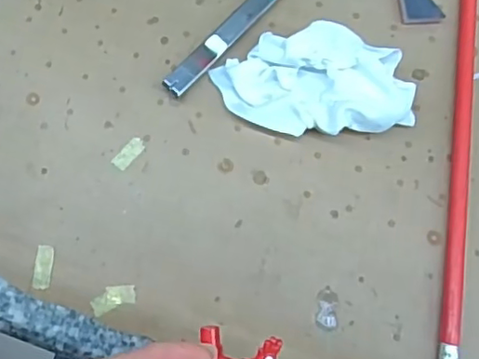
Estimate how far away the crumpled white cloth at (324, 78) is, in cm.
27.9
